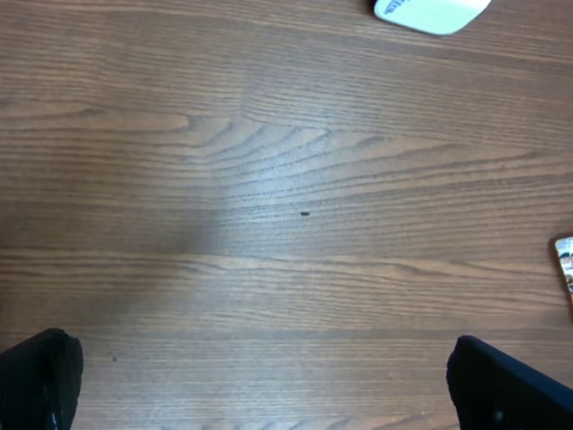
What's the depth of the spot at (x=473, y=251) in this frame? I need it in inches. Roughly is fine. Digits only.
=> 16
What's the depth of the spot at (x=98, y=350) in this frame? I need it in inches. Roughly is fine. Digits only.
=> 13
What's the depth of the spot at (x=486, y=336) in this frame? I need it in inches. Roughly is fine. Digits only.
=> 17
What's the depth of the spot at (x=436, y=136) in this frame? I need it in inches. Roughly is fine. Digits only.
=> 16
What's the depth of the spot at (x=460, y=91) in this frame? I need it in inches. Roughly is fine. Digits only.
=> 16
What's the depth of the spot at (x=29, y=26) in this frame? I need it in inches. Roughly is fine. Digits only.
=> 12
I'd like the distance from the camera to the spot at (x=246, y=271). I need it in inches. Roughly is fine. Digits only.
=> 14
